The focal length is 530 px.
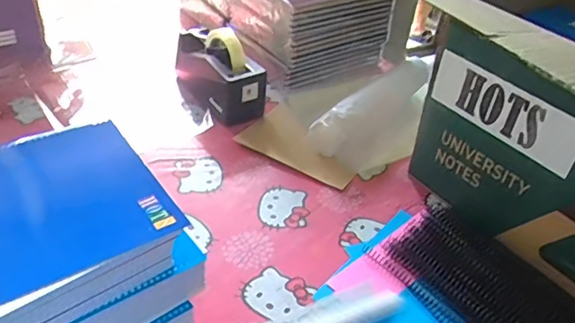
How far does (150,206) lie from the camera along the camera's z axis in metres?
0.50

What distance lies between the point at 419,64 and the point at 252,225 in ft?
1.62

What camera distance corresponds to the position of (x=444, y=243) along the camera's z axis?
26.85 inches

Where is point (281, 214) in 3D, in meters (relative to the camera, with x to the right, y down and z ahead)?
(-0.009, 0.075, 0.744)

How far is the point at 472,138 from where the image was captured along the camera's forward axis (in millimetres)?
717

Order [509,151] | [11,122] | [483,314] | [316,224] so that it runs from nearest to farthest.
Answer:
[483,314], [509,151], [316,224], [11,122]

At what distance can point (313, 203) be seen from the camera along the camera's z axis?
776mm

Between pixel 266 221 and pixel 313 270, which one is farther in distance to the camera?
pixel 266 221

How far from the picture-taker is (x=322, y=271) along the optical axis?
0.67m

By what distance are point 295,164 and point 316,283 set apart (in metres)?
0.27

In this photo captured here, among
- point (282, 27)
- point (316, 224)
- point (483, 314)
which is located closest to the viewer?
point (483, 314)

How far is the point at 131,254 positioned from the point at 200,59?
0.51m

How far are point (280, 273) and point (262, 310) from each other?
61 millimetres

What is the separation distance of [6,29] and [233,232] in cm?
62.5

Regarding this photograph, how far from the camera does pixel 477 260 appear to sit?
2.136 feet

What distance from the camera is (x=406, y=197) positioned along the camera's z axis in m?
0.80

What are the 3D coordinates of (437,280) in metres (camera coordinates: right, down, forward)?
(0.187, 0.149, 0.659)

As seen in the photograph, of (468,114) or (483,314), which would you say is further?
(468,114)

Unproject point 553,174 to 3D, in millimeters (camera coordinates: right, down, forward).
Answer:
(321, 16, 640)

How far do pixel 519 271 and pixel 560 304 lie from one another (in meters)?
0.06

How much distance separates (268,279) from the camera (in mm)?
653

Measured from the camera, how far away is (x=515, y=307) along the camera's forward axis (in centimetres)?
60.5

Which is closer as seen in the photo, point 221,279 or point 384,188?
point 221,279
